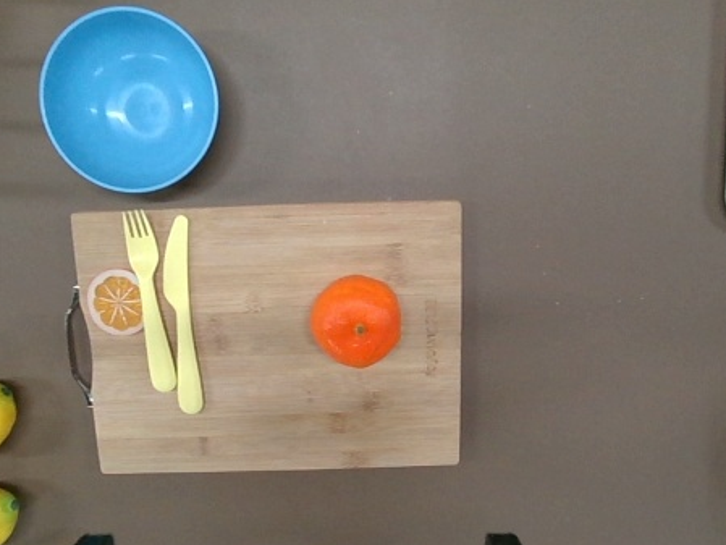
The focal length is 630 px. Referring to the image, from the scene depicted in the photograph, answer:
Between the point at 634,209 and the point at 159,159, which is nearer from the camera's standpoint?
the point at 159,159

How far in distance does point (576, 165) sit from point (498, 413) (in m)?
0.23

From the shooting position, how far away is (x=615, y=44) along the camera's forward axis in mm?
533

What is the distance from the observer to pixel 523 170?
1.784 feet

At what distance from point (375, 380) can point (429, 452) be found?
8.3cm

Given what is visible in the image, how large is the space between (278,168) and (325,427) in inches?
9.11

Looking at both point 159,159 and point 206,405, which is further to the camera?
point 206,405

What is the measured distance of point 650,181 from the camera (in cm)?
54.9

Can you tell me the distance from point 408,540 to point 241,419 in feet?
0.66

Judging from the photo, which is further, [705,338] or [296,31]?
[705,338]

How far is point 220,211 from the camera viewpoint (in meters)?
0.53

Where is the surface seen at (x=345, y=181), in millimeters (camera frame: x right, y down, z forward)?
(-16, -76, 540)

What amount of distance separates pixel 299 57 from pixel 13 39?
23.6cm

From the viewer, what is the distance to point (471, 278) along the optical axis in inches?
21.83

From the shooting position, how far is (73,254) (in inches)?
21.21

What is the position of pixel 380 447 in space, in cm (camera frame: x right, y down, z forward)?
(1.6, 15.9, 56.1)

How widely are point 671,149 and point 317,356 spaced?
351 millimetres

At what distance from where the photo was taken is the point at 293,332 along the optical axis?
1.783 ft

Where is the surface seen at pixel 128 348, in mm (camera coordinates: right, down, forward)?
(-206, 67, 539)

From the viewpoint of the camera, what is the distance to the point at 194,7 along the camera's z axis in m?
0.52

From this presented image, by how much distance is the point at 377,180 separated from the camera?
0.54m
